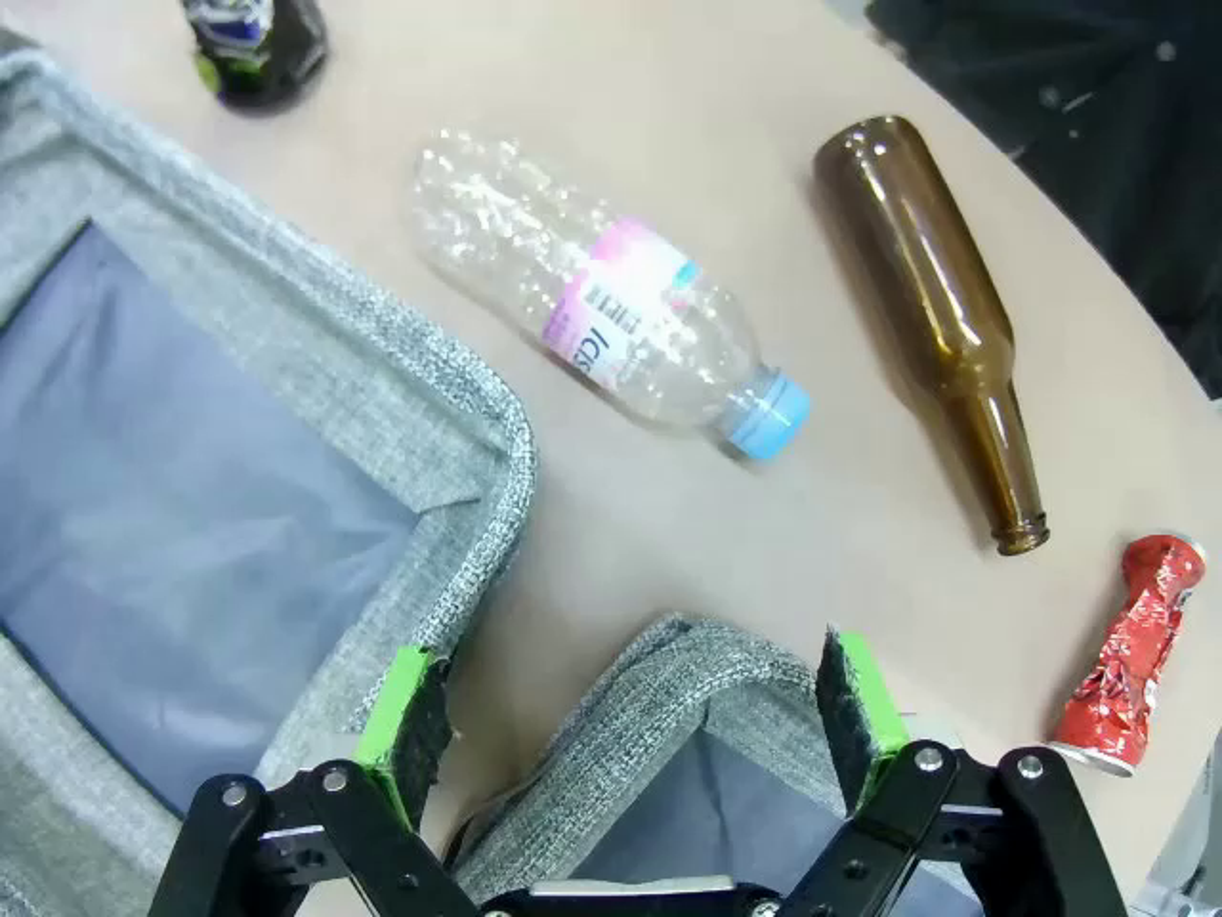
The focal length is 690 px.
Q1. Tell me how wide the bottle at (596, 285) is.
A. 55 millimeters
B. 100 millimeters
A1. A

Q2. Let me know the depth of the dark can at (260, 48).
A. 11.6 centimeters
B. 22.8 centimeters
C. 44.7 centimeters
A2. B

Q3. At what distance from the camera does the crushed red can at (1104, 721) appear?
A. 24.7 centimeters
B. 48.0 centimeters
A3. A

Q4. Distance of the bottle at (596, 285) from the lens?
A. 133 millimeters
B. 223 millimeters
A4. B

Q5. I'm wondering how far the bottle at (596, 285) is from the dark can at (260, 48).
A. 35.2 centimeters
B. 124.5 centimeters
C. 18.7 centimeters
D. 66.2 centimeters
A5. C

